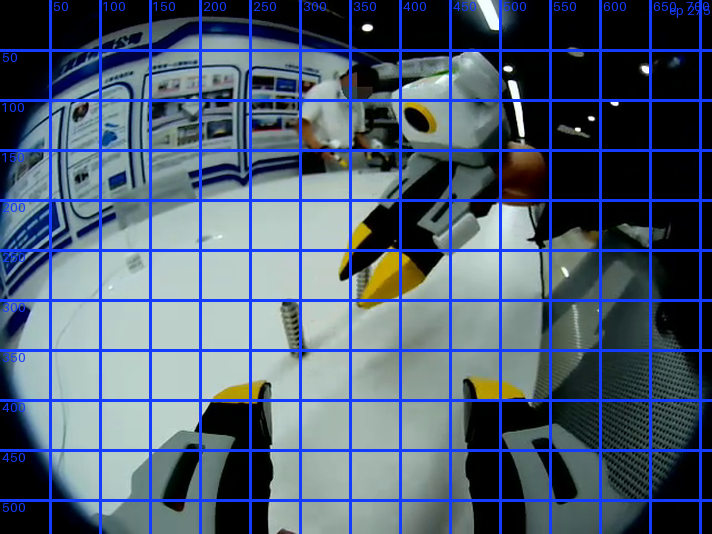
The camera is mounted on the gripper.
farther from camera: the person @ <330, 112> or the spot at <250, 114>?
the spot at <250, 114>

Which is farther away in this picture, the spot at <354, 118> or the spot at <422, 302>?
the spot at <354, 118>

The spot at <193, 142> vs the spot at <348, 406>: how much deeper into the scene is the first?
1.30 m

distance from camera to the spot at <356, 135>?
1.51 m

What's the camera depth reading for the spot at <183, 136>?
1.34 m

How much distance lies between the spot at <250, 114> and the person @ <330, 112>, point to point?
1.13 m

